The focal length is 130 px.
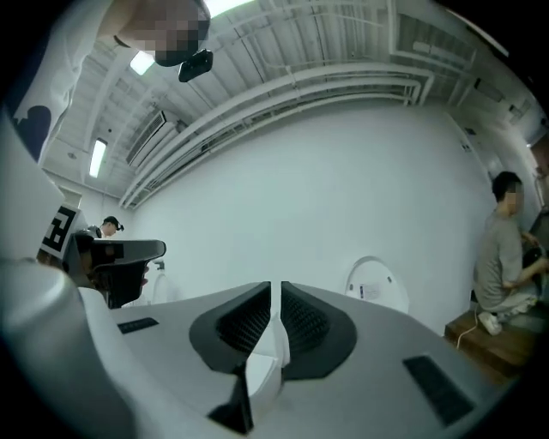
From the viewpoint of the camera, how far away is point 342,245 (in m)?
0.856

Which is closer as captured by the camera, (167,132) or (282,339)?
(282,339)

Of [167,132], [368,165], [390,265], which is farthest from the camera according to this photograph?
[167,132]

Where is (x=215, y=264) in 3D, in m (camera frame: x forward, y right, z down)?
(1.172, -0.590, 0.446)

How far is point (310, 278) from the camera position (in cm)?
87.9

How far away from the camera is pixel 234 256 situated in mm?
1122

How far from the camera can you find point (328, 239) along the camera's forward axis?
35.46 inches

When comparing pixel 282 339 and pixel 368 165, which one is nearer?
pixel 282 339

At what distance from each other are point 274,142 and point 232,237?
1.081m

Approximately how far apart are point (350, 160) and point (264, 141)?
923mm

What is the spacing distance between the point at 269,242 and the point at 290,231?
0.189 meters

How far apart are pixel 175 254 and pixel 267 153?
1.689 meters

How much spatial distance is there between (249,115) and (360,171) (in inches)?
48.19

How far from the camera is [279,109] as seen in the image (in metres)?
1.197

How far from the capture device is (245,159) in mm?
1353

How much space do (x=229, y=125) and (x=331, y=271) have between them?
182.0cm

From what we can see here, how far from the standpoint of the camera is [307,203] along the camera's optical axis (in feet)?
3.324

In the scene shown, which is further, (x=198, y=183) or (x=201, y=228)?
(x=198, y=183)

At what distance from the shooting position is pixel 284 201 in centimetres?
108.2

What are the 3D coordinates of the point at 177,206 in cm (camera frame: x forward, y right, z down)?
(163.1, -144.6, -19.3)

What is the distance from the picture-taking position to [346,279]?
2.603 ft

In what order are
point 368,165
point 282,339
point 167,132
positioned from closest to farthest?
1. point 282,339
2. point 368,165
3. point 167,132

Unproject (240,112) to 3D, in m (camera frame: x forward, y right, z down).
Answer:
(1.084, -0.359, -1.094)
